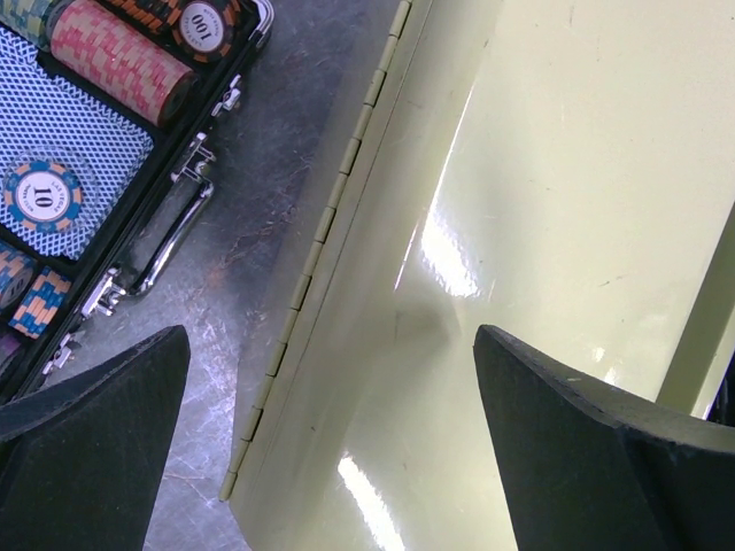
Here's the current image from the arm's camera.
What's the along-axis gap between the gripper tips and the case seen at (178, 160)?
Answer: 15.7 cm.
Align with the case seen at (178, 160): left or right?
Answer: Left.
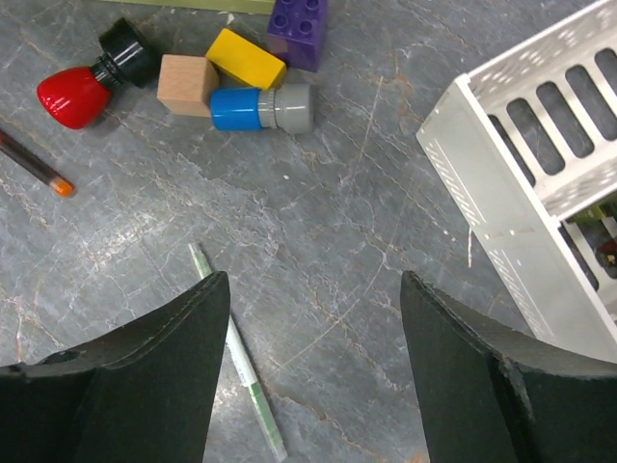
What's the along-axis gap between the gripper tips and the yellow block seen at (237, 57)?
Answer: 18.9 cm.
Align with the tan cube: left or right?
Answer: Left.
